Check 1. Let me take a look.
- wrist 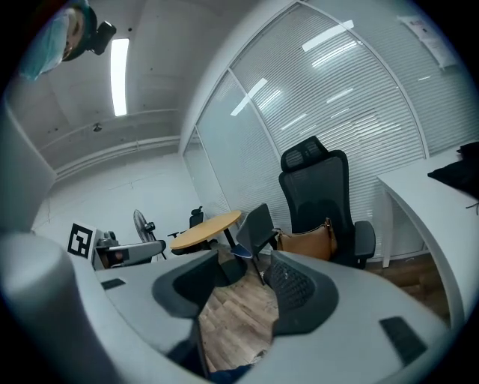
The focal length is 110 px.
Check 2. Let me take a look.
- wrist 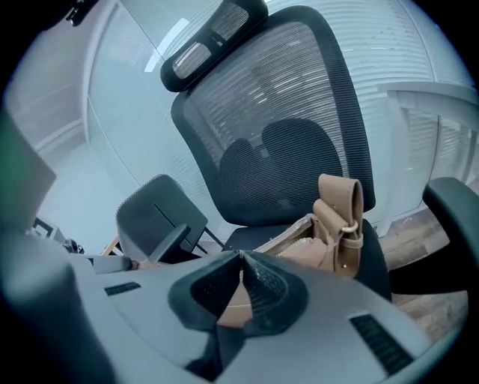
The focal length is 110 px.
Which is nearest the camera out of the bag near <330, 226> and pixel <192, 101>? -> The bag near <330, 226>.
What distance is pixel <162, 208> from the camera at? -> 43 centimetres.
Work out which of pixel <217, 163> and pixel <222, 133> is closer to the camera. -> Pixel <222, 133>.
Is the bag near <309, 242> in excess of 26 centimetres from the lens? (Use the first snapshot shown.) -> Yes.
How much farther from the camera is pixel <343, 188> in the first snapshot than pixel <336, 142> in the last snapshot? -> 37 centimetres.
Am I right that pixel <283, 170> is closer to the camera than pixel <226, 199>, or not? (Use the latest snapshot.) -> Yes.
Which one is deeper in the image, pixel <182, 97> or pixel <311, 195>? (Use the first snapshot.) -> Pixel <182, 97>.
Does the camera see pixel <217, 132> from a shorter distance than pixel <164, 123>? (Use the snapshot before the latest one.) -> Yes.
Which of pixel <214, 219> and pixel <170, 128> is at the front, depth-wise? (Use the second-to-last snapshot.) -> Pixel <214, 219>.
